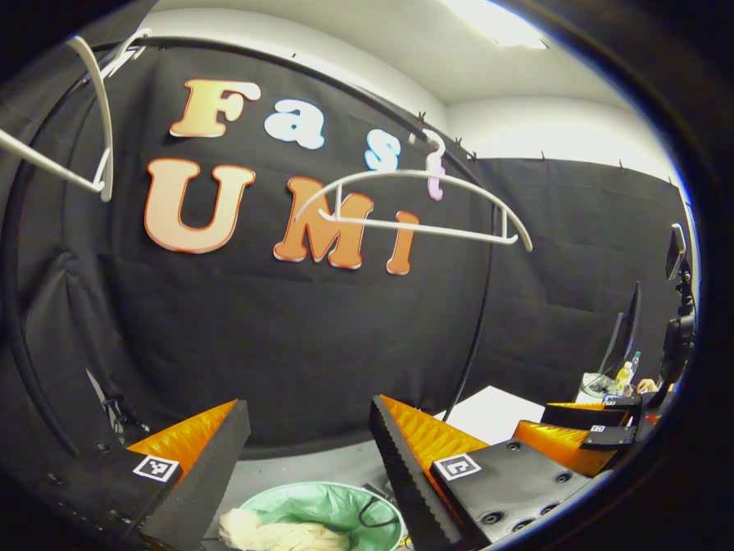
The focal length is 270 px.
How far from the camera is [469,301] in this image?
4.186ft

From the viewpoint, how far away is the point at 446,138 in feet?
4.174

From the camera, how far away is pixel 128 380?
522mm

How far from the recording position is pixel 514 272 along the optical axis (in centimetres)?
120.5

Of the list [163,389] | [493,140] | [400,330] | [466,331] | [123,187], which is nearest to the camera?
[123,187]

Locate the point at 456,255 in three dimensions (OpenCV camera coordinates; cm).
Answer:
(43.3, -10.8, 120.4)

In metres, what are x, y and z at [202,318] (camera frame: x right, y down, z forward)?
(-0.485, 0.147, 0.661)

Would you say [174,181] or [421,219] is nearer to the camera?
[174,181]

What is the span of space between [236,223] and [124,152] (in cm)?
47.6

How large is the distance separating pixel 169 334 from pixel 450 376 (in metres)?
1.337

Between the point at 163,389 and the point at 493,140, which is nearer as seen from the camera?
the point at 163,389

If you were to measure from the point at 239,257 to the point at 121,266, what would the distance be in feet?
1.240

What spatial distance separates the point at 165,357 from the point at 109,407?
345 mm

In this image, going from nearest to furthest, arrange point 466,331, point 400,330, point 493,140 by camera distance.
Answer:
point 400,330 → point 466,331 → point 493,140

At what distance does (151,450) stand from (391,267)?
0.972 m

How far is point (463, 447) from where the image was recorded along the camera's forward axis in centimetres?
8.1

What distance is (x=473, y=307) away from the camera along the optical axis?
1.295 meters

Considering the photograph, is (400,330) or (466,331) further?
(466,331)

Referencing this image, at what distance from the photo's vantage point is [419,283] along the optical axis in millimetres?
1085

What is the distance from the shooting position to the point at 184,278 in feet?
2.044

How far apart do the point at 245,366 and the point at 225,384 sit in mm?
107

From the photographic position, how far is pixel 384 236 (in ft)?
3.199

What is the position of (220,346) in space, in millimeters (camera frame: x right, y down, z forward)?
(-447, 255, 696)
